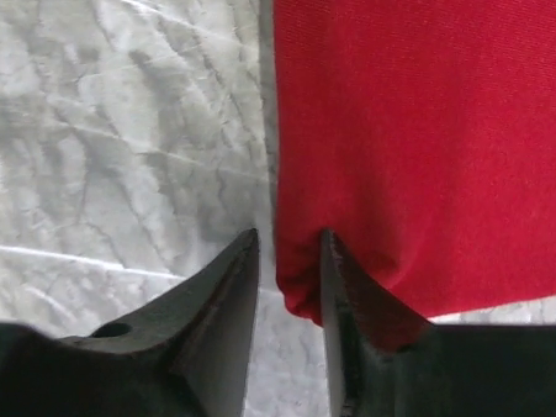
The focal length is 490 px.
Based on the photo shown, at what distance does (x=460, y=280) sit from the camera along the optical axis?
16.1cm

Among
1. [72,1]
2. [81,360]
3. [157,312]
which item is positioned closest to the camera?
[81,360]

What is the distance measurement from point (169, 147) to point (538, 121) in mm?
109

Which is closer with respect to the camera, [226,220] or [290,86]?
[290,86]

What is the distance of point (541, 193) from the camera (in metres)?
0.152

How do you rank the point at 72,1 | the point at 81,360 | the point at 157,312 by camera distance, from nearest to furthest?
the point at 81,360 < the point at 157,312 < the point at 72,1

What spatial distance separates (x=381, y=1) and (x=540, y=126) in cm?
6.4

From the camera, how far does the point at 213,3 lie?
11.9 cm

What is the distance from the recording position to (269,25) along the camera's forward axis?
0.124 metres

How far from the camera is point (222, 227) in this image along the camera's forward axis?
0.495 feet

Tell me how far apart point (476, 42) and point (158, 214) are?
0.102m

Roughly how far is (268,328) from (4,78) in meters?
0.112

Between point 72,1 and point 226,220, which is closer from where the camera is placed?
point 72,1

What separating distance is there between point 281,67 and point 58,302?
9.9 centimetres

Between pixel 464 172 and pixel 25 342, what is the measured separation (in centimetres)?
13.2

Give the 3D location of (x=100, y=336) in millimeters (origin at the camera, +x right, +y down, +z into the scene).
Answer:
(-27, 19, 75)

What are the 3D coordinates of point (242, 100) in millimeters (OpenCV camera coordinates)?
(-10, -30, 133)

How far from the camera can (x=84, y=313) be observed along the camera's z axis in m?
0.158

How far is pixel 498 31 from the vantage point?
12.6 cm

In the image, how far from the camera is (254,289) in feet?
0.469

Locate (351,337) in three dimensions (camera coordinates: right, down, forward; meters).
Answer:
(0.011, 0.019, 0.073)

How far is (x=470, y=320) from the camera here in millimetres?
190

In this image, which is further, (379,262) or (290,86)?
(379,262)
